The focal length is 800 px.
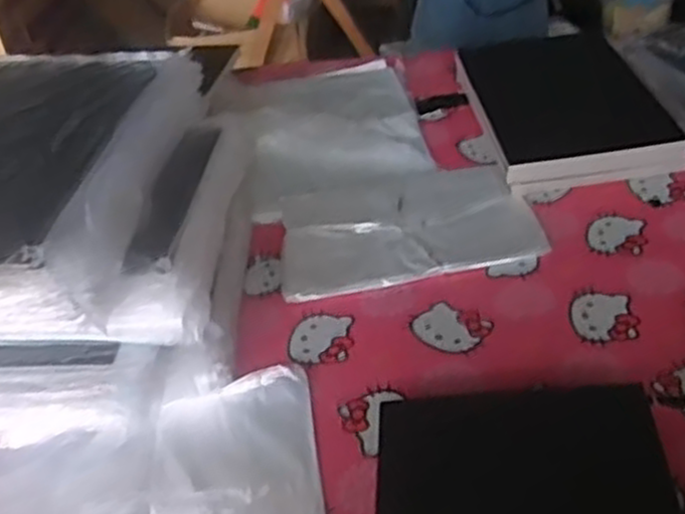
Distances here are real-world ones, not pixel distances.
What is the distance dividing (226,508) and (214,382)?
0.565 feet

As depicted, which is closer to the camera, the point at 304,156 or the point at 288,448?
the point at 288,448

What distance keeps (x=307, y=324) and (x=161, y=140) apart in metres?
0.27

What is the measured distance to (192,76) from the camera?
3.163ft

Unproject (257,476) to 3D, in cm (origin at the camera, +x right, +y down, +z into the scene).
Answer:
(-8.0, 21.2, 79.1)

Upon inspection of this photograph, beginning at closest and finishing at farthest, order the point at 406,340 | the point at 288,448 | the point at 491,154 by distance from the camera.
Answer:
the point at 288,448 → the point at 406,340 → the point at 491,154

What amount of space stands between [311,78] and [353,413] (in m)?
0.81

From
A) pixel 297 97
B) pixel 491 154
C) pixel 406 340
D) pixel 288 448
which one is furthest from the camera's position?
pixel 297 97

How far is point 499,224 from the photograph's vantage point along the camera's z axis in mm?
1046

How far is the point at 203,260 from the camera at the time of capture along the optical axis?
79.7cm

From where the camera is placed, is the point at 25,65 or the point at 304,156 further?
the point at 304,156

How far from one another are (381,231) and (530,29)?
1.43 meters

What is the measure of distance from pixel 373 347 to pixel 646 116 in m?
0.60

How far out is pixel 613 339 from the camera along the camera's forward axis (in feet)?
2.87

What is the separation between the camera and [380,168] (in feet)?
3.91

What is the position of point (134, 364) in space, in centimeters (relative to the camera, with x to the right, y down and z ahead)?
(-19.4, 10.1, 77.6)

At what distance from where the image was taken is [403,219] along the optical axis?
1076mm

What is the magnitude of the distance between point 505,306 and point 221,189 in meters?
0.35

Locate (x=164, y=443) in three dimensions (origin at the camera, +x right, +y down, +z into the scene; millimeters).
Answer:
(-179, 189, 837)

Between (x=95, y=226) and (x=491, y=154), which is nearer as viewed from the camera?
(x=95, y=226)

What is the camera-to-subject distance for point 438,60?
1.42 metres

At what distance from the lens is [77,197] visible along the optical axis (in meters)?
0.71

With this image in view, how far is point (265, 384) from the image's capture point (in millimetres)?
878
